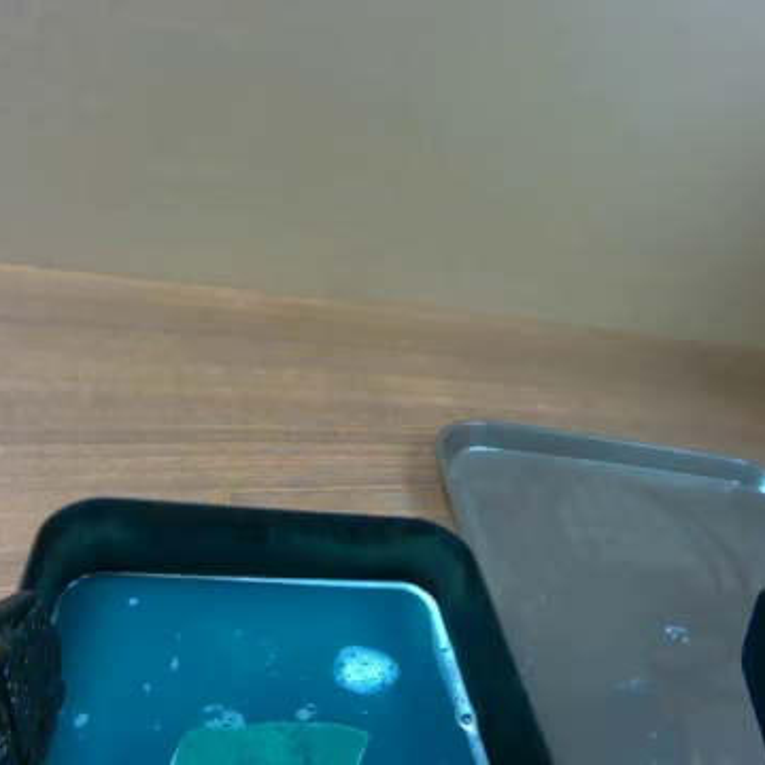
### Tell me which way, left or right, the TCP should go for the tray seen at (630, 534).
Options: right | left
right

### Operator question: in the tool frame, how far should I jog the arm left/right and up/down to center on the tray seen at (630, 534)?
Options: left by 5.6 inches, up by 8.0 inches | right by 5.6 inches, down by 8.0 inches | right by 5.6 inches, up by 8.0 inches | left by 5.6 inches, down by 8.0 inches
right by 5.6 inches, down by 8.0 inches

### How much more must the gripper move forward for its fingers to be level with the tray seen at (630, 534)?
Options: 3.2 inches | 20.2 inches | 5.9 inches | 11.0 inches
11.0 inches

